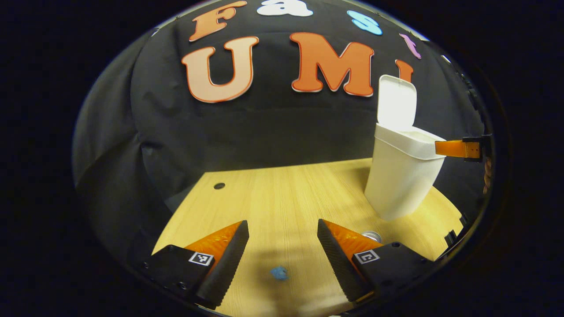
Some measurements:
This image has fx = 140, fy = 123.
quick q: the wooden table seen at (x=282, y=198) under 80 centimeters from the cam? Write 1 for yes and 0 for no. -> 1
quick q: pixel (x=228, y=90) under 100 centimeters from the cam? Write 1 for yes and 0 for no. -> 1
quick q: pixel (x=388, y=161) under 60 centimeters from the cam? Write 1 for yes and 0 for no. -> 1
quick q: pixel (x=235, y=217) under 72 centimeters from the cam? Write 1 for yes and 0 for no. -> 1
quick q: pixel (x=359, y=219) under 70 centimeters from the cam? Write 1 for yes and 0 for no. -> 1
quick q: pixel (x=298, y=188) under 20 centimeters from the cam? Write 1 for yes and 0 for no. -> 0
